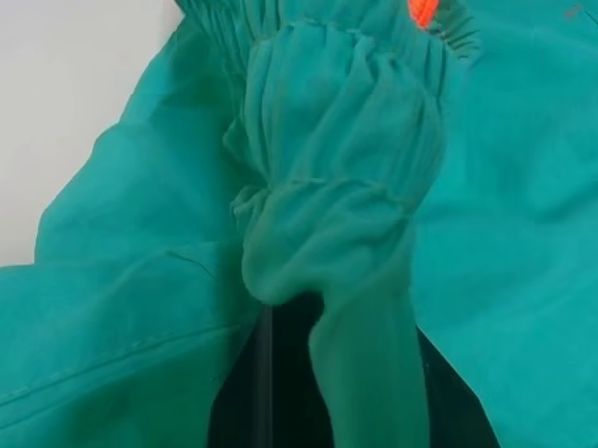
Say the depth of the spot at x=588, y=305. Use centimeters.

11.5 cm.

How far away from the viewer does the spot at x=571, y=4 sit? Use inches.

6.5 in.

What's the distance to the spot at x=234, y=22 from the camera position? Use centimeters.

8.5 cm.

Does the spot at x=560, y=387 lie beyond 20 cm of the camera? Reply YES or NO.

NO.

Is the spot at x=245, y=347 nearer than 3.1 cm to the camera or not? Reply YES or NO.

NO.

